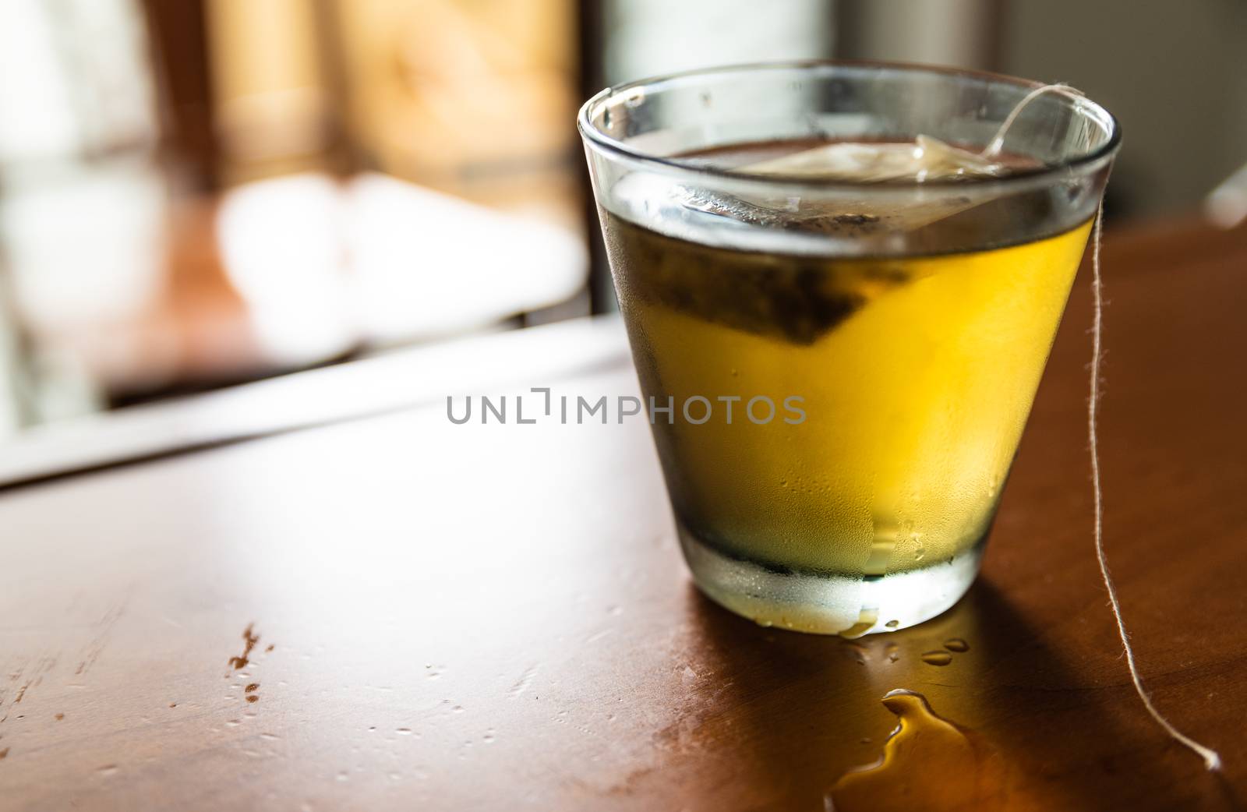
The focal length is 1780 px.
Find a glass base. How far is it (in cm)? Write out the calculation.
Pixel: (829, 593)
Edge pixels: (697, 585), (959, 598)
Size in pixels = sqrt((959 - 697)**2 + (598 - 585)**2) = 262 px
True size ~ 4.4 cm
Distance = focal length * true size / size in pixels = 1780 * 4.4 / 262 = 29.9 cm
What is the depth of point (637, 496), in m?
0.346
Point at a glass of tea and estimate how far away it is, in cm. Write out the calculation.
Pixel: (843, 317)
Edge pixels: (818, 631), (858, 68)
Size in pixels = sqrt((858 - 818)**2 + (631 - 68)**2) = 564 px
True size ~ 9.0 cm
Distance = focal length * true size / size in pixels = 1780 * 9.0 / 564 = 28.4 cm
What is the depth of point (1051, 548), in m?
0.323
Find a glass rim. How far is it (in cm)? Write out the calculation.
Pixel: (838, 182)
Edge pixels: (577, 122), (1119, 141)
Size in pixels = sqrt((1119 - 577)**2 + (141 - 122)**2) = 542 px
True size ~ 8.1 cm
Distance = focal length * true size / size in pixels = 1780 * 8.1 / 542 = 26.6 cm
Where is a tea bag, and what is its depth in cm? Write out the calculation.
Pixel: (858, 205)
Edge pixels: (683, 205), (1008, 170)
Size in pixels = sqrt((1008 - 683)**2 + (205 - 170)**2) = 327 px
True size ~ 5.0 cm
Distance = focal length * true size / size in pixels = 1780 * 5.0 / 327 = 27.2 cm
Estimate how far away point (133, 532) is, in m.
0.334
